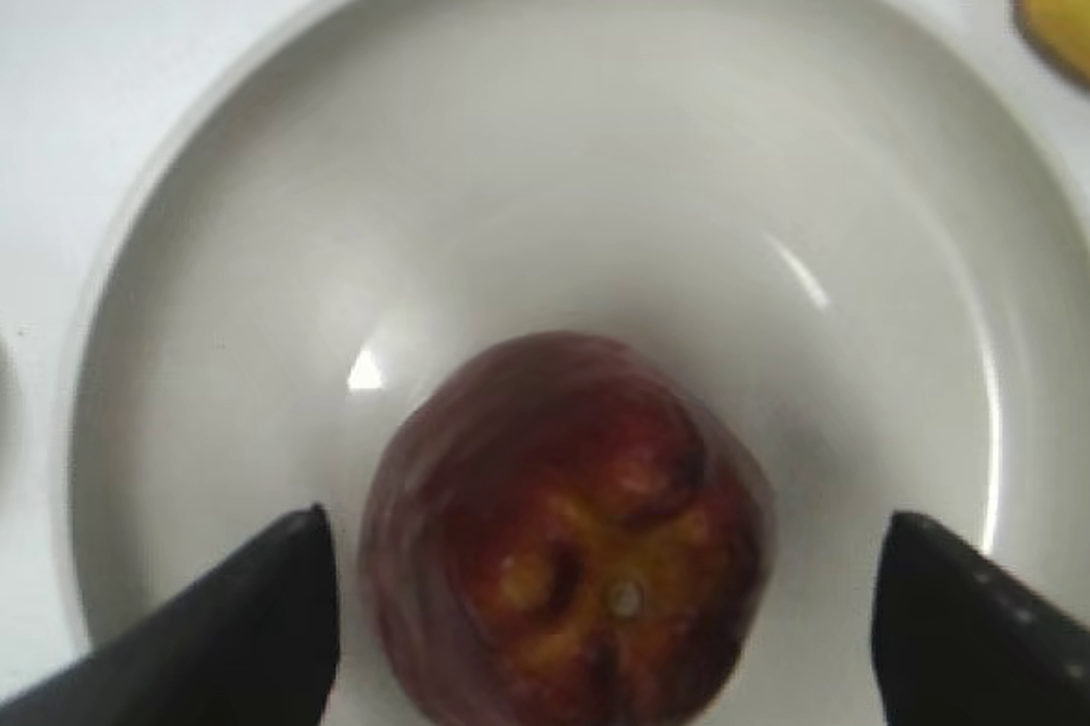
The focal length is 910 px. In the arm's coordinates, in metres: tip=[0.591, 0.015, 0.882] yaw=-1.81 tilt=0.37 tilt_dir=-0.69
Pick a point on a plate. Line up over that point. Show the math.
Plate: at (919, 215)
Going straight down, the gripper lands at: (534, 473)
Gap right in the image ~ 0.090 m
Gap up in the image ~ 0.060 m
Image right, in the arm's axes = (cos(yaw), sin(yaw)) = (cos(-1.81), sin(-1.81)) = (-0.237, -0.972)
Image up, in the arm's axes = (-sin(yaw), cos(yaw)) = (0.972, -0.237)
Move = gap right * image right + gap up * image up = 0.090 * (-0.237, -0.972) + 0.060 * (0.972, -0.237) = (0.037, -0.102) m
New position = tip + move = (0.591, 0.015) + (0.037, -0.102) = (0.628, -0.087) m
Length of the move = sqrt(0.037**2 + (-0.102)**2) = 0.109 m
Lined up before moving (within 0.02 m)? 0.109 >= 0.02, so no
